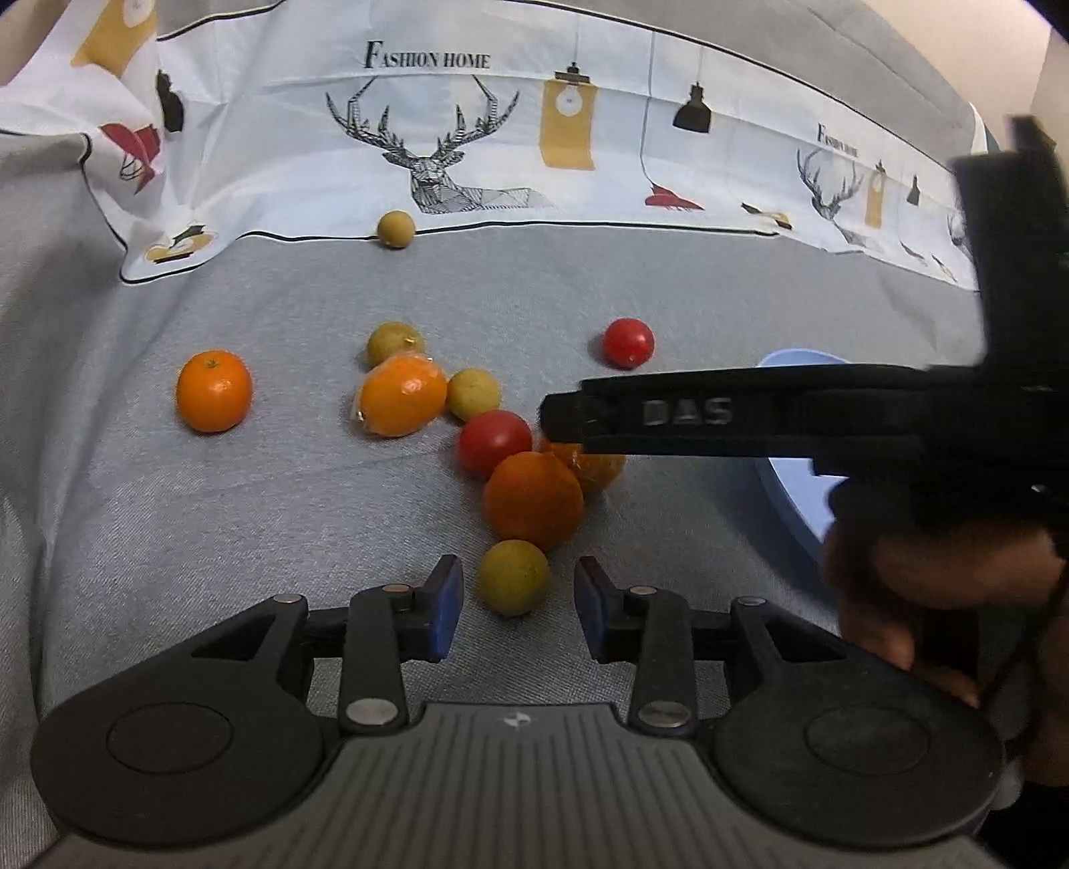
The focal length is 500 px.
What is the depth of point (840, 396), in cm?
9.1
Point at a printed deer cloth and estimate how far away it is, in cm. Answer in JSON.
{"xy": [468, 134], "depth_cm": 42.7}
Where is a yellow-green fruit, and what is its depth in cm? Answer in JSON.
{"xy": [513, 577], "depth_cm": 17.0}
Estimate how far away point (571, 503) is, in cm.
18.6
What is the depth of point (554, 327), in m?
0.30
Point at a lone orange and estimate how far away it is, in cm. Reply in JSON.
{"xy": [214, 392], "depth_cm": 18.6}
